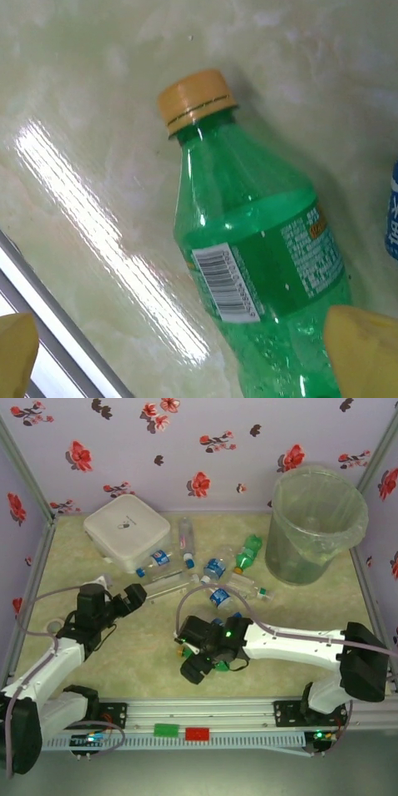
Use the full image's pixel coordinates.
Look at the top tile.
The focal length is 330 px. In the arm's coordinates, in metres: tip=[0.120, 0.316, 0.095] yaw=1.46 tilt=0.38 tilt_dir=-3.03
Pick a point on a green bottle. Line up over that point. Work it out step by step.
Green bottle: pixel (255, 273)
Where the gripper would land: (187, 283)
Gap right in the image ~ 0.025 m
Gap up in the image ~ 0.008 m
Image right, in the arm's axes = (cos(yaw), sin(yaw)) = (cos(1.46), sin(1.46)) = (0.111, 0.994)
Image up, in the arm's axes = (-sin(yaw), cos(yaw)) = (-0.994, 0.111)
Move = gap right * image right + gap up * image up = 0.025 * (0.111, 0.994) + 0.008 * (-0.994, 0.111) = (-0.005, 0.026) m
Goal = tip + move = (0.120, 0.316) + (-0.005, 0.026) = (0.115, 0.342) m
Length of the move = sqrt((-0.005)**2 + 0.026**2) = 0.026 m
Lined up already (within 0.02 m)? 0.026 >= 0.02, so no
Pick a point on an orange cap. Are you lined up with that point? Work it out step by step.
Orange cap: pixel (193, 98)
Where the gripper would land: (187, 283)
Gap right in the image ~ 0.005 m
Gap up in the image ~ 0.072 m
Image right, in the arm's axes = (cos(yaw), sin(yaw)) = (cos(1.46), sin(1.46)) = (0.111, 0.994)
Image up, in the arm's axes = (-sin(yaw), cos(yaw)) = (-0.994, 0.111)
Move = gap right * image right + gap up * image up = 0.005 * (0.111, 0.994) + 0.072 * (-0.994, 0.111) = (-0.071, 0.013) m
Goal = tip + move = (0.120, 0.316) + (-0.071, 0.013) = (0.049, 0.329) m
Length of the move = sqrt((-0.071)**2 + 0.013**2) = 0.072 m
Lined up (within 0.02 m)? 0.072 >= 0.02, so no
